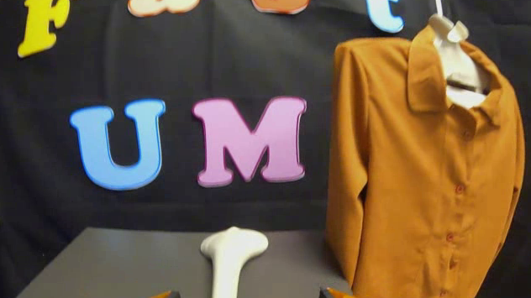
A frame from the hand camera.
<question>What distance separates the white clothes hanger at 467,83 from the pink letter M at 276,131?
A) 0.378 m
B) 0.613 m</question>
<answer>B) 0.613 m</answer>
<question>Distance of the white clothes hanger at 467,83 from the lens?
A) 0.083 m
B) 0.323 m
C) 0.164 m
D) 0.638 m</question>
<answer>B) 0.323 m</answer>
